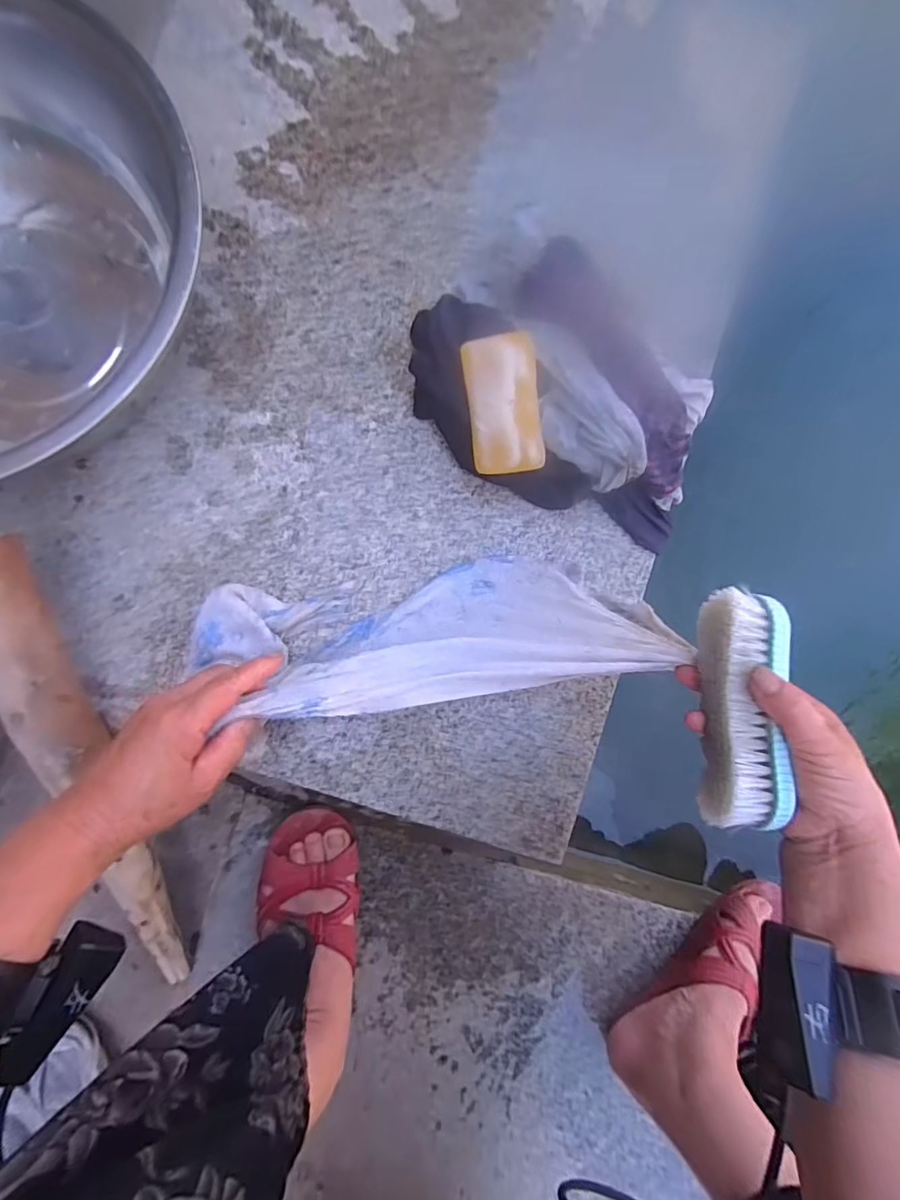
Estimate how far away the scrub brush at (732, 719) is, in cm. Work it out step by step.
Edges: (742, 589), (746, 828)
Real span across the line of sight ~ 16.0 cm
Apparent span = sqrt((746 - 742)**2 + (828 - 589)**2) = 239 px
Focal length ~ 500 px
Depth = focal length * real span / apparent span = 500 * 16.0 / 239 = 33.5 cm
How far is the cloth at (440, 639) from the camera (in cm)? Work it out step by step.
Edges: (190, 671), (662, 623)
Real span across the line of sight ~ 39.9 cm
Apparent span = sqrt((662 - 190)**2 + (671 - 623)**2) = 474 px
Depth = focal length * real span / apparent span = 500 * 39.9 / 474 = 42.1 cm
